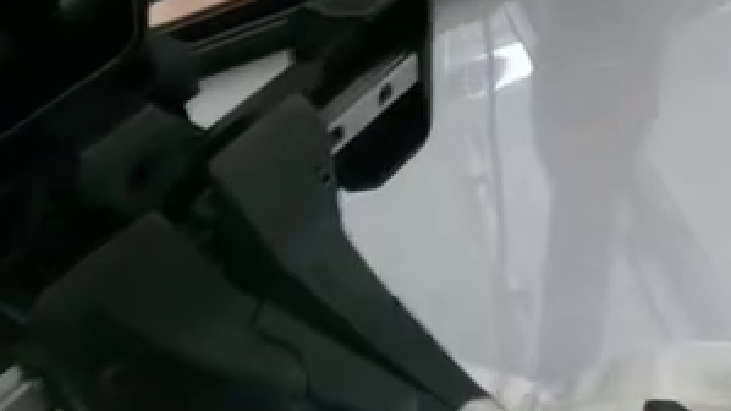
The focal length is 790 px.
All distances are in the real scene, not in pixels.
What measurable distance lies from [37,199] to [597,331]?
16.4 cm

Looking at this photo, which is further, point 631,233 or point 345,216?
point 345,216

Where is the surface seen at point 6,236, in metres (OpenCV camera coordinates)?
(-0.065, 0.006, 0.154)

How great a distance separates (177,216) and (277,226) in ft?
0.063

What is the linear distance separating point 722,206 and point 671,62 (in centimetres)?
10.3

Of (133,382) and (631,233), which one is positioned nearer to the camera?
(133,382)

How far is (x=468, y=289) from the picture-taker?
28.0cm

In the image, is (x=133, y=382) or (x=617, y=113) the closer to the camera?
(x=133, y=382)

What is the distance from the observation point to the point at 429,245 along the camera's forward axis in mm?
307

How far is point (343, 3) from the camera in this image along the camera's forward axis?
19.2cm

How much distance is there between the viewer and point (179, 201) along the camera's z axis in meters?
0.157

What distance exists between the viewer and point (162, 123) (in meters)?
0.161

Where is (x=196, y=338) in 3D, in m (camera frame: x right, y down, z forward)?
(-0.029, 0.023, 0.140)

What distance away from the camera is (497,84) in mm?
384

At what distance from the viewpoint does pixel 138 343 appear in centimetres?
14.0

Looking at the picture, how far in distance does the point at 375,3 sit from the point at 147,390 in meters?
0.100

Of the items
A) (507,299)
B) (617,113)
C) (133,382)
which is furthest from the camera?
(617,113)

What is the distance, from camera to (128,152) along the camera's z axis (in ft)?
0.514

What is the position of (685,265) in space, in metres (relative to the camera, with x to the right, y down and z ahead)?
(0.105, 0.019, 0.250)

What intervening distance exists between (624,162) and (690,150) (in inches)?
0.99

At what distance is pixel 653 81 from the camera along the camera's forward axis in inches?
13.33

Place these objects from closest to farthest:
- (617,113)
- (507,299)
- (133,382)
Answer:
(133,382), (507,299), (617,113)
